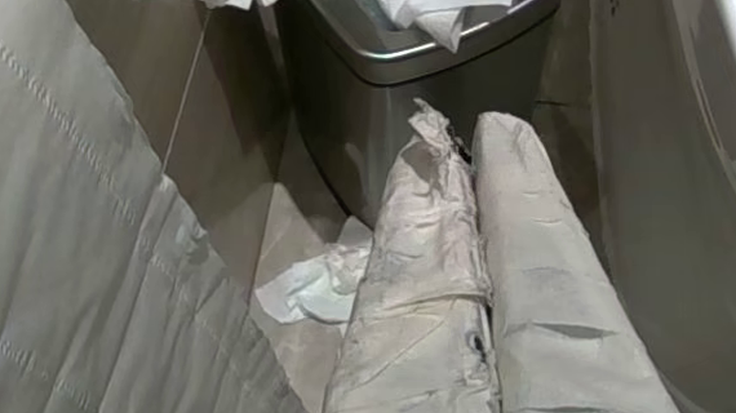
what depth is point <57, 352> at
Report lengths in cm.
22.1

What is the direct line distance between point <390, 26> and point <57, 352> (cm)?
40.2

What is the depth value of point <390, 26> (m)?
0.576

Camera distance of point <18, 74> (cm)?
18.4

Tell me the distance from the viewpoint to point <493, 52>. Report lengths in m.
0.580

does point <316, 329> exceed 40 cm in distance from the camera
yes

